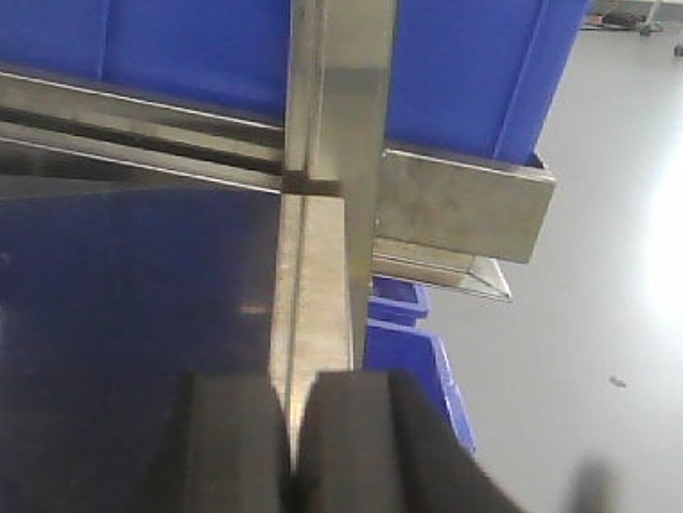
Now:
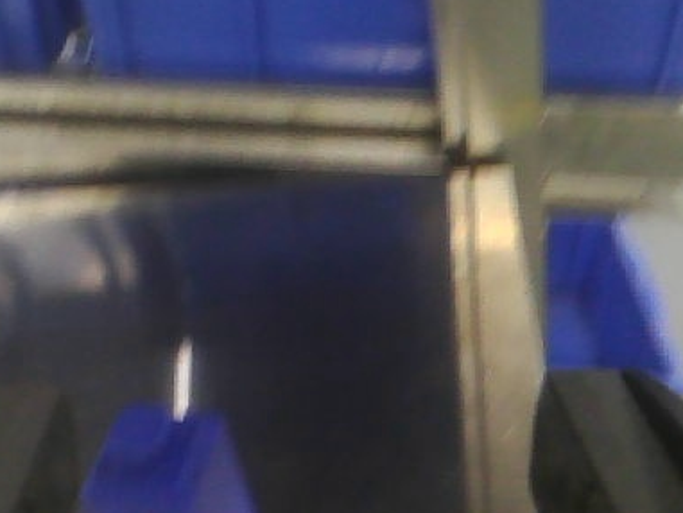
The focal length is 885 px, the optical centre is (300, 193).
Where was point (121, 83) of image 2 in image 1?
out of view
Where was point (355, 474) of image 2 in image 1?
[128, 431]
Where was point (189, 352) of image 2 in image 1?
out of view
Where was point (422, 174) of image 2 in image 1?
[258, 189]
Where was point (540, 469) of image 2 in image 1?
on the gripper
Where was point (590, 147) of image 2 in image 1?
[427, 200]
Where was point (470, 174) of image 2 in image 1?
[306, 198]
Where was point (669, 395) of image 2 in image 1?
on the gripper
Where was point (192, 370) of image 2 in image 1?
out of view
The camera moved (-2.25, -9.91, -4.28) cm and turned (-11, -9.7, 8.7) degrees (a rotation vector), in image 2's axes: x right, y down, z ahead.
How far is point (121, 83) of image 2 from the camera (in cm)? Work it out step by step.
Same point in image 1: out of view, so can't triangulate
Estimated depth ≈ 65.4 cm
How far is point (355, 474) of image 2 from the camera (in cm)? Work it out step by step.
Same point in image 1: (128, 431)
Lens distortion: small
Corrected for the turn = (128, 431) rotated by (11, 9.7, -8.7) degrees = (306, 265)
Shift in y = 265 − 474 = -209 px
Pixels from centre = 265 − 193 = 72 px
Depth = (focal length × move down − pixels from centre × move ahead) ÷ shift = (885 × (-9.91) − 72 × (-4.28)) ÷ (-209) = (-8770.35 − (-308.16)) ÷ (-209) = -8462.19 ÷ (-209) = 40.5 cm
